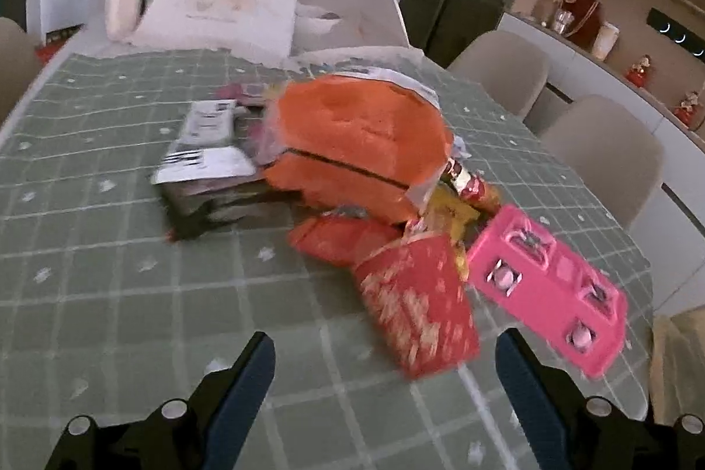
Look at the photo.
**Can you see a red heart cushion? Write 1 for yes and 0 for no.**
0

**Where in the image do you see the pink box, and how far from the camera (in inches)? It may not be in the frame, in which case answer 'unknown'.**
(551,284), 11.1 inches

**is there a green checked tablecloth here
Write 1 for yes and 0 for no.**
1

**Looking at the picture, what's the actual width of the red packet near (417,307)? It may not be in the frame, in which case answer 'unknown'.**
approx. 2.2 inches

